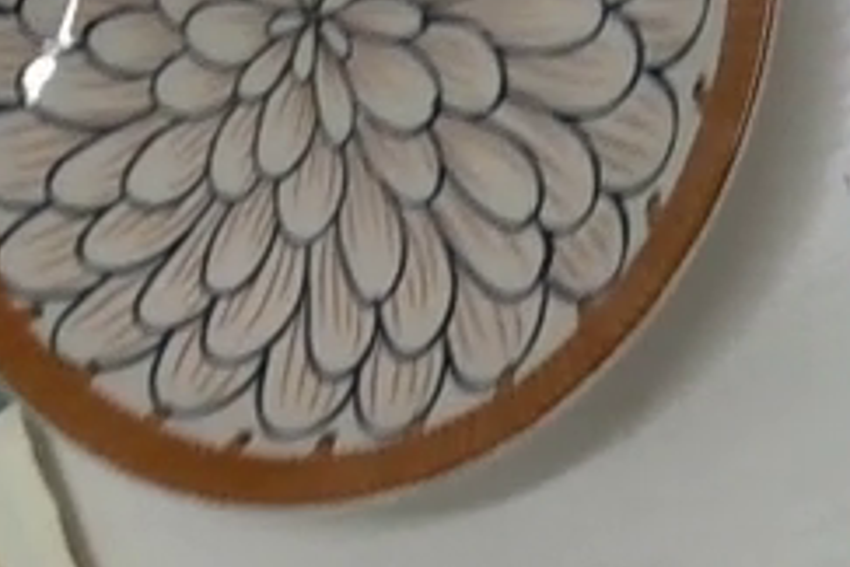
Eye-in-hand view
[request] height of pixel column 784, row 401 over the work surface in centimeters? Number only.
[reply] 0.0
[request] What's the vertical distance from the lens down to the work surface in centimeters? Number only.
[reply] 26.8
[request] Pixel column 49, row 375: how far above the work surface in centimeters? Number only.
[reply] 2.9
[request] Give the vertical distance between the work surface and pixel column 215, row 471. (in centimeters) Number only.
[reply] 3.0
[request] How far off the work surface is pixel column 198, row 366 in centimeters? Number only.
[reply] 1.7
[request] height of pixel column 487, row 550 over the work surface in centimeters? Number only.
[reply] 0.0
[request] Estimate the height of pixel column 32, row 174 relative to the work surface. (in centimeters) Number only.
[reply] 1.5
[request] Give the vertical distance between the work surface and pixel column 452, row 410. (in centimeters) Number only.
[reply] 2.3
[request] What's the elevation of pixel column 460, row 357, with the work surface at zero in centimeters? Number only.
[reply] 1.6
